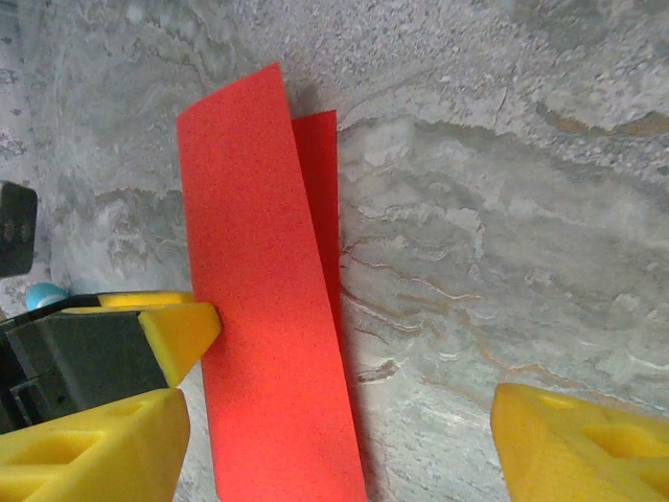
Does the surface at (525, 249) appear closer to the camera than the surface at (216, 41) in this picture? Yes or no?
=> yes
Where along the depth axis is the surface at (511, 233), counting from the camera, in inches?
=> 4.9 inches
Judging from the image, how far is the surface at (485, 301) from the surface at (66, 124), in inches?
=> 21.2 inches
